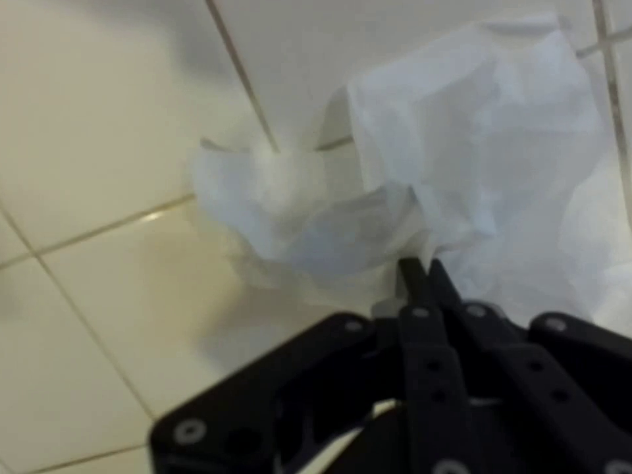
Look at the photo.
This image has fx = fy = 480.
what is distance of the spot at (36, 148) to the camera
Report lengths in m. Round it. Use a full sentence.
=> The range from the camera to the spot at (36, 148) is 0.18 m.
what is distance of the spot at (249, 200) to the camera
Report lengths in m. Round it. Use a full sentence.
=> The range from the camera to the spot at (249, 200) is 0.18 m.
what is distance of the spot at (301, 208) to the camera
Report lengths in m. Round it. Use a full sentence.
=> The range from the camera to the spot at (301, 208) is 0.18 m.
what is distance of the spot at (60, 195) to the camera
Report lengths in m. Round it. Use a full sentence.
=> The range from the camera to the spot at (60, 195) is 0.19 m.
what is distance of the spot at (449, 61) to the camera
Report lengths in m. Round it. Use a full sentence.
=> The range from the camera to the spot at (449, 61) is 0.15 m.
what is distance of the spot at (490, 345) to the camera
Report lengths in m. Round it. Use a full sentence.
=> The range from the camera to the spot at (490, 345) is 0.11 m.
